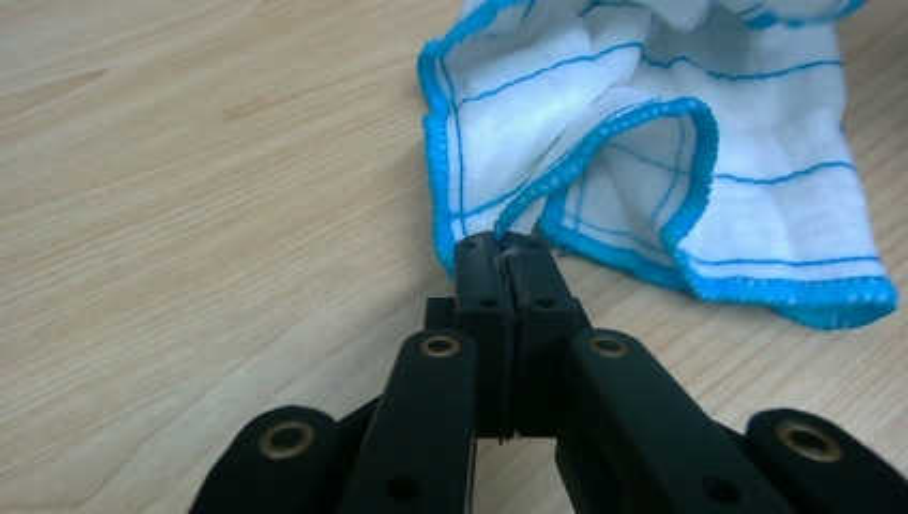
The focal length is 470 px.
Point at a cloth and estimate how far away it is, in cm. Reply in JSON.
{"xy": [686, 202], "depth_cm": 12.6}
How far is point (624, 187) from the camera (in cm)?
13.5
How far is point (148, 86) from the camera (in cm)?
18.4
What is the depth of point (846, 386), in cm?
12.0
